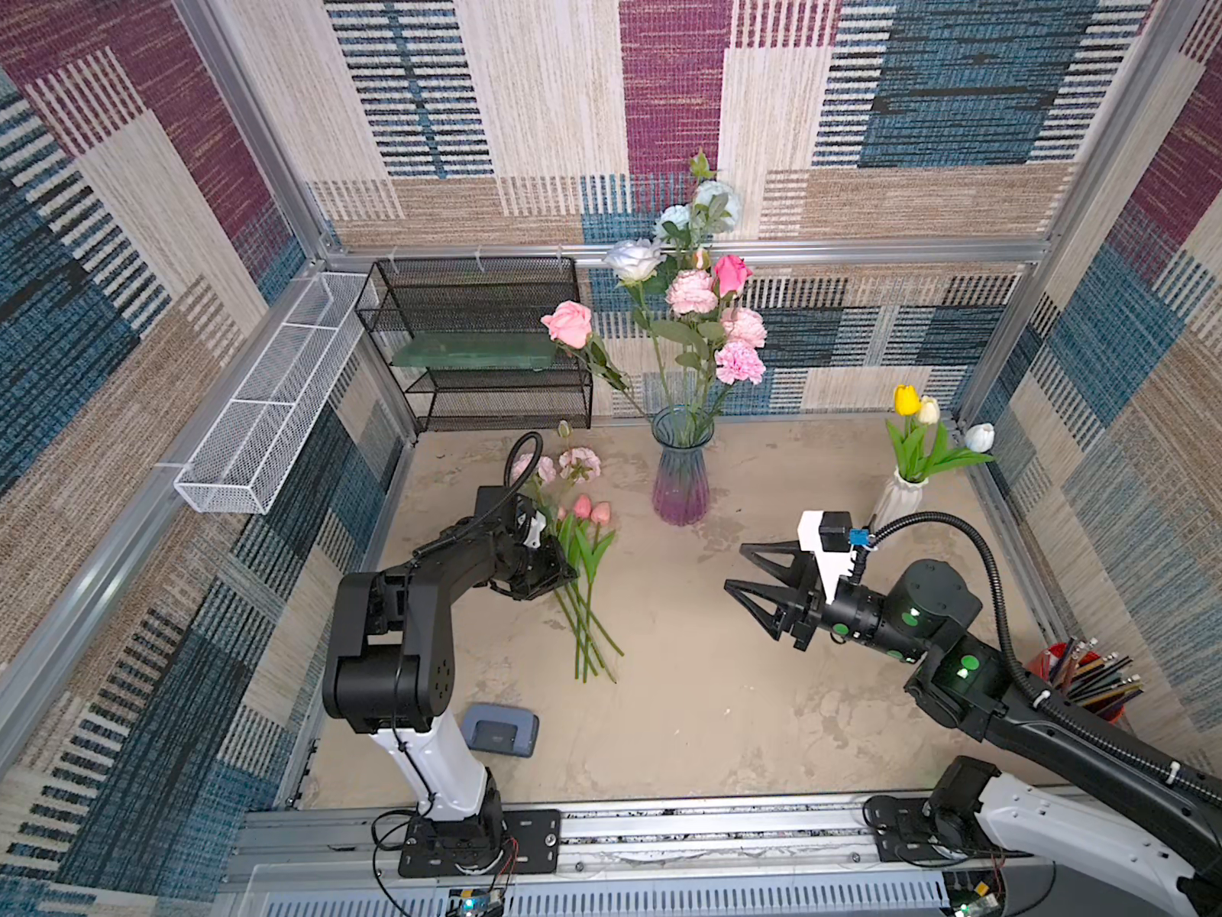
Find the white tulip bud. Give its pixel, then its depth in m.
(981, 436), 0.783 m
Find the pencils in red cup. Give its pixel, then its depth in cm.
(1098, 672), 74.6 cm
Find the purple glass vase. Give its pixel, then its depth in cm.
(682, 432), 95.5 cm
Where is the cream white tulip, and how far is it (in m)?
(929, 411), 0.831 m
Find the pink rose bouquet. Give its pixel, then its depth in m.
(687, 340), 0.872 m
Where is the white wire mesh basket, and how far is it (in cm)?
(309, 338), 88.2 cm
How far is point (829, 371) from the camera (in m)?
1.192
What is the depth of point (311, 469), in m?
0.929
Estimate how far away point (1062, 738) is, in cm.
48.9
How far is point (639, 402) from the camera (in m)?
1.229
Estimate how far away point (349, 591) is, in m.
0.512
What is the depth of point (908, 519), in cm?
55.4
